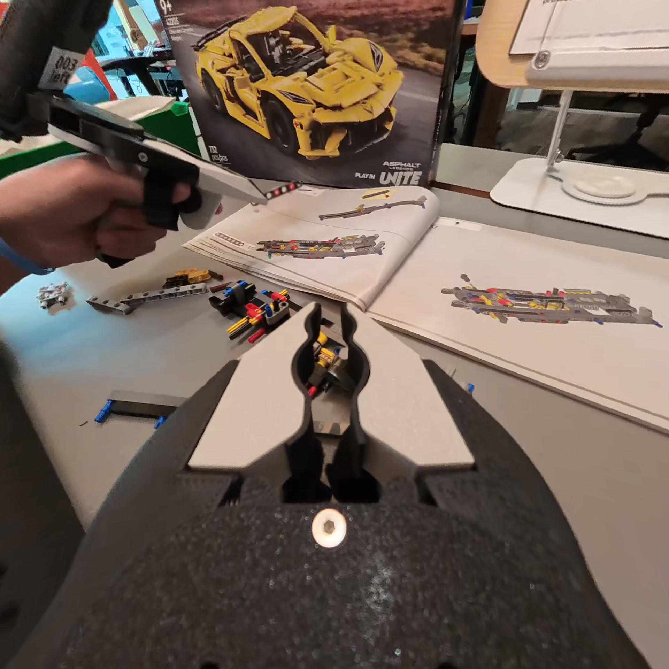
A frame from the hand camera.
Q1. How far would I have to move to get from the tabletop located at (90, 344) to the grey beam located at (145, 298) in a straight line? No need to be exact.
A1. 6 cm

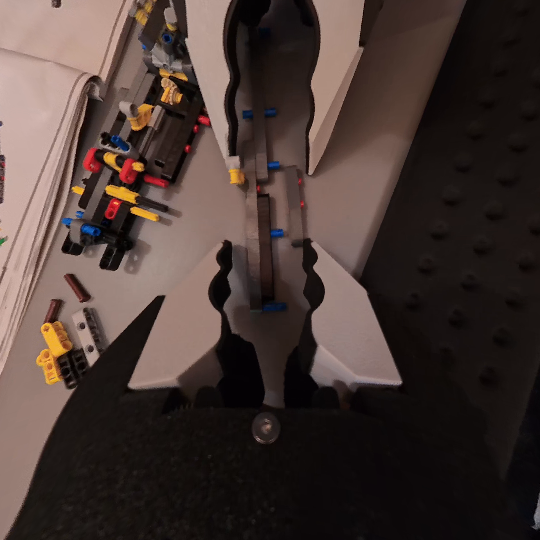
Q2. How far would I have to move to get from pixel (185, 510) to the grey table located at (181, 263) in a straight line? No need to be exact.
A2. 14 cm

